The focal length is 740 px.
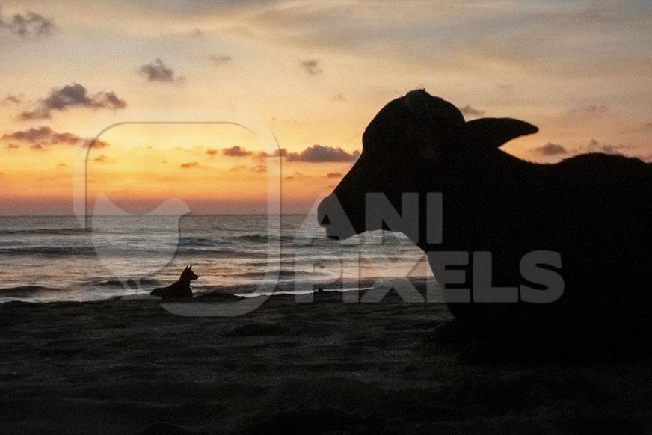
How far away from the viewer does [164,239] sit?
140 ft

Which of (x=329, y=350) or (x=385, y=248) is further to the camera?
(x=385, y=248)

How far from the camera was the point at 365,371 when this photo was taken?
4.45 metres

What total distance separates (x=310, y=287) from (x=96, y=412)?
36.0 ft

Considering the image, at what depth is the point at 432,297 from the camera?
1020 centimetres

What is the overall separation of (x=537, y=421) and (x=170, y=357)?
105 inches

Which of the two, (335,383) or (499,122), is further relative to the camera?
(499,122)

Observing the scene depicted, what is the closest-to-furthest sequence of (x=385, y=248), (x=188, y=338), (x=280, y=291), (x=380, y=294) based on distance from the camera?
(x=188, y=338) → (x=380, y=294) → (x=280, y=291) → (x=385, y=248)

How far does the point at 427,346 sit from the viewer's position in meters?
5.21

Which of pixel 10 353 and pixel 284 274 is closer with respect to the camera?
pixel 10 353

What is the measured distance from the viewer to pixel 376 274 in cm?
1814

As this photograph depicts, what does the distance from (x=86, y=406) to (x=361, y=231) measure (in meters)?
2.43

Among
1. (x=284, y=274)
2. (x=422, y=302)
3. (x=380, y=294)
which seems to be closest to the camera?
(x=422, y=302)

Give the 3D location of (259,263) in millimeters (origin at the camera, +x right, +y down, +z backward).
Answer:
(-2234, 1553, -25098)

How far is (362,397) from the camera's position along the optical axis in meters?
3.63

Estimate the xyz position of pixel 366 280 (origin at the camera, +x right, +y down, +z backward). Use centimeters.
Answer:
(87, 138, -1626)

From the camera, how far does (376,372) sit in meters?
4.41

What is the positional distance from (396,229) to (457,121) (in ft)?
2.74

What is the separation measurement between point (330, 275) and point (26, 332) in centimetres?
1198

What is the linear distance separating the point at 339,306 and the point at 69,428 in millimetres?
5356

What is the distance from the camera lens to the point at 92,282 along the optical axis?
1632 centimetres

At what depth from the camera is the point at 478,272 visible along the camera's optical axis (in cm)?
462

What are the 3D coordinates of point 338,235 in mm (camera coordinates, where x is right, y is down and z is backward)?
(93, 132, -5603)
